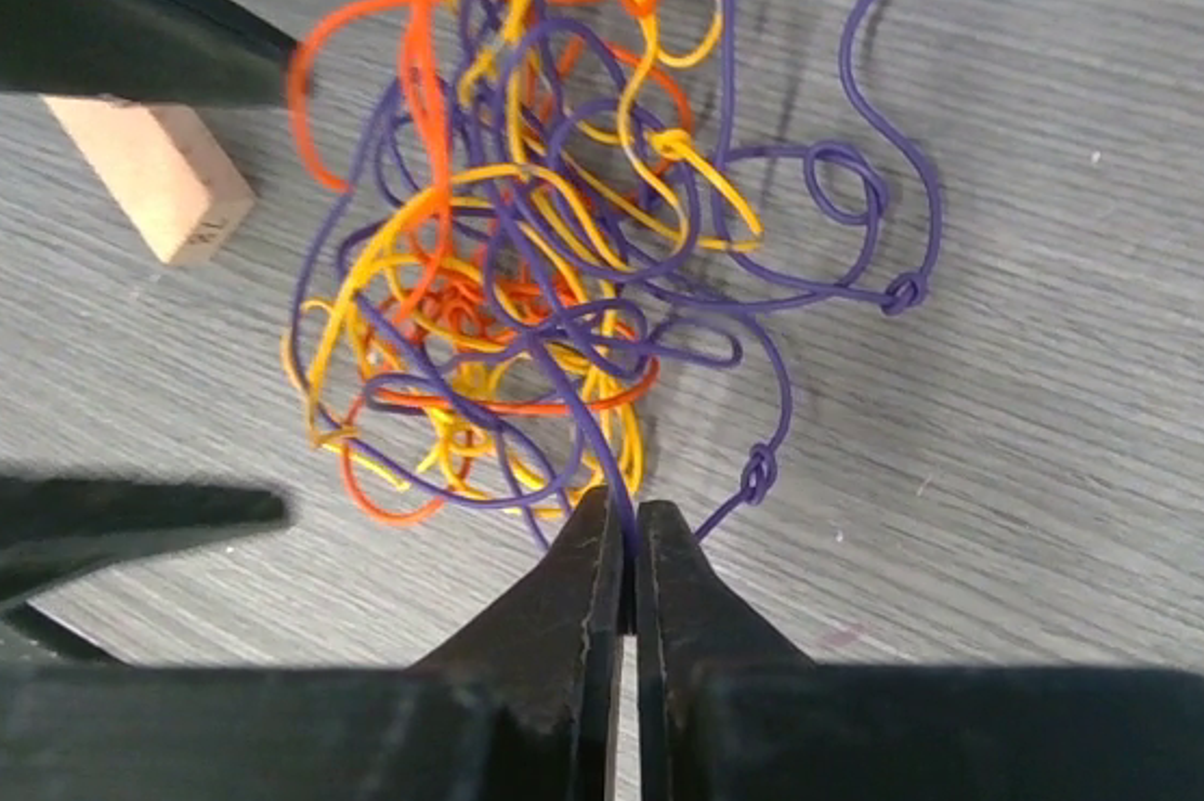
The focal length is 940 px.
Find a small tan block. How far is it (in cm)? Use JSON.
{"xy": [148, 146], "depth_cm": 21.5}
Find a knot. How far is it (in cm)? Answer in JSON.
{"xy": [761, 464], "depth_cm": 19.3}
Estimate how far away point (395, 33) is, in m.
0.202
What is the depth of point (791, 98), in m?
0.174
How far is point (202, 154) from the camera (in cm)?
21.8
